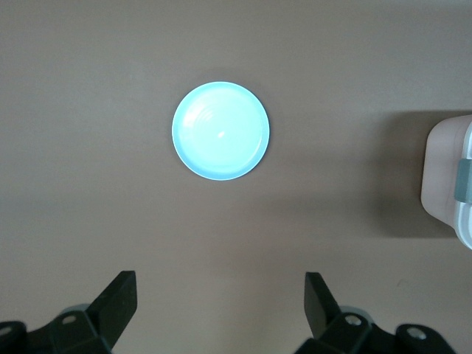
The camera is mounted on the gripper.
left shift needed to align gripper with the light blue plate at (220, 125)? yep
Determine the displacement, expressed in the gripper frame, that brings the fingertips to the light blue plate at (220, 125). left 2.6 cm, up 13.4 cm and forward 40.0 cm
